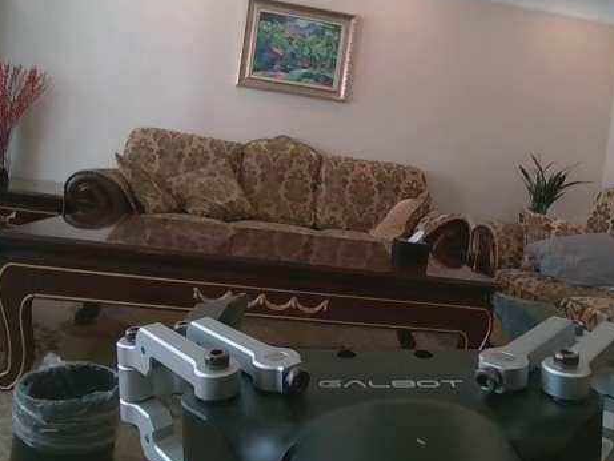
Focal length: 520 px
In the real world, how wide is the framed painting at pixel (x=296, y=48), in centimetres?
It measures about 78.6 cm.
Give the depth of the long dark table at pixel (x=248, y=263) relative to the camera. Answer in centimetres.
Approximately 172.6 cm.
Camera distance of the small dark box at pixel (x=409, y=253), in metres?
The small dark box at pixel (x=409, y=253) sits about 2.017 m away.
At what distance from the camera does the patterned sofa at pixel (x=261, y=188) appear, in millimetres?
Roughly 3468 mm from the viewpoint.
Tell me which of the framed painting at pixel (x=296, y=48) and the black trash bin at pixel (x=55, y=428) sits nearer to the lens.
The black trash bin is closer to the camera.
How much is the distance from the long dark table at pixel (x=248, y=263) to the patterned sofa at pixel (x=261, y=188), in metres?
Just about 1.774 m.
